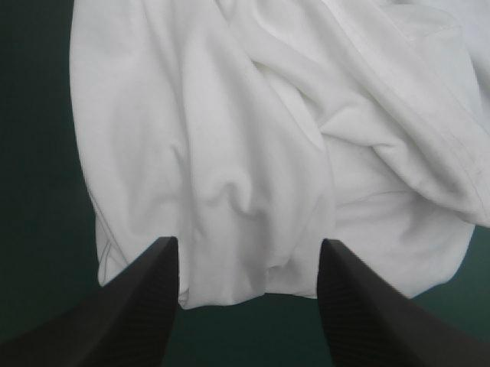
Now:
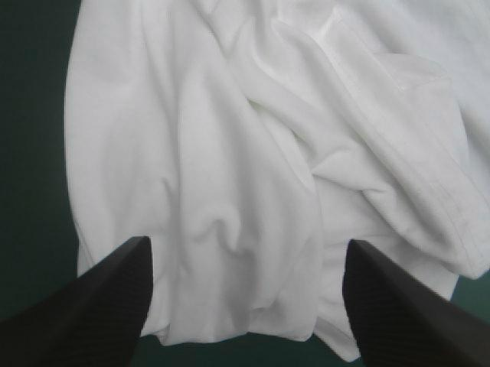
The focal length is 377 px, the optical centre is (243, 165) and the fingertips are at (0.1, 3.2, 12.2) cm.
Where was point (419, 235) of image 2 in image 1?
[432, 187]
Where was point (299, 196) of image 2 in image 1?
[309, 155]
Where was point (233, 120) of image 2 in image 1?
[238, 82]
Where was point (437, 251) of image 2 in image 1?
[451, 201]
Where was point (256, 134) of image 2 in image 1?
[262, 94]
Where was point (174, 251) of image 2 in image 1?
[189, 216]
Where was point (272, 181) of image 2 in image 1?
[281, 141]
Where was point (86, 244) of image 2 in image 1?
[102, 213]
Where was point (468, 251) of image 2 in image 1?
[482, 199]
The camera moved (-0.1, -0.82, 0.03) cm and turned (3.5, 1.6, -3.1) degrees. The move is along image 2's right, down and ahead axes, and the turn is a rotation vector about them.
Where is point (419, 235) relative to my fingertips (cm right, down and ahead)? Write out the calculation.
Match in image 1: (432, 187)
Lens distortion: small
Corrected for the turn = (432, 187) rotated by (-3.5, -1.6, 3.1) degrees = (418, 220)
Shift in y = 220 − 235 = -15 px
Pixels from centre = 220 − 165 = 55 px
Depth = (focal length × move down − pixels from centre × move ahead) ÷ shift = (377 × (-0.82) − 55 × 0.03) ÷ (-15) = (-309.14 − 1.65) ÷ (-15) = -310.79 ÷ (-15) = 20.7 cm
Right of the camera ≈ 9.5 cm
Down from the camera ≈ 3.8 cm
Offset = (right, down, depth) − fingertips = (9.5, 3.8, 20.7) − (0.1, 3.2, 12.2) = (9.4, 0.6, 8.5) cm
If I closed now, would that point be between the fingertips? no
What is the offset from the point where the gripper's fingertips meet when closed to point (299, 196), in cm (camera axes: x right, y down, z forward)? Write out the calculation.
Match in image 1: (309, 155)
Lens distortion: small
Corrected for the turn = (309, 155) rotated by (-3.5, -1.6, 3.1) degrees = (298, 181)
Shift in y = 181 − 196 = -15 px
Pixels from centre = 181 − 165 = 16 px
Depth = (focal length × move down − pixels from centre × move ahead) ÷ shift = (377 × (-0.82) − 16 × 0.03) ÷ (-15) = (-309.14 − 0.48) ÷ (-15) = -309.62 ÷ (-15) = 20.6 cm
Right of the camera = (x − centre x) × depth ÷ focal length = (299 − 243) × 20.6 ÷ 377 = 3.1 cm
Down from the camera = (y − centre y) × depth ÷ focal length = (196 − 165) × 20.6 ÷ 377 = 1.7 cm
Offset = (right, down, depth) − fingertips = (3.1, 1.7, 20.6) − (0.1, 3.2, 12.2) = (3.0, -1.5, 8.4) cm
If I closed now, would that point be between the fingertips? no
